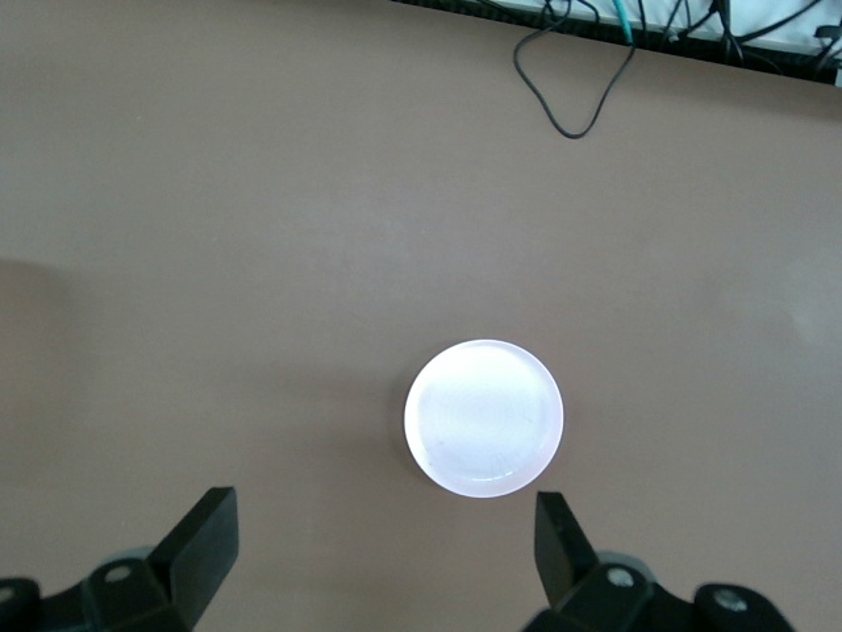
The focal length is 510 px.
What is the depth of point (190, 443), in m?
0.594
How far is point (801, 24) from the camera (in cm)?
58.5
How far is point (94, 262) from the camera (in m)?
0.582
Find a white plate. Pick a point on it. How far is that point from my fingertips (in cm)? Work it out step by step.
Where the fingertips would meet: at (390, 503), depth ≈ 16.4 cm
White plate: at (483, 418), depth ≈ 60.6 cm
Forward = object depth − fingertip depth = 60.6 − 16.4 = 44.2 cm
Right of the fingertips ≈ 8.1 cm
Down from the fingertips ≈ 5.9 cm
Distance = √(forward² + right² + down²) = √(44.2² + 8.1² + 5.9²) = 45.3 cm
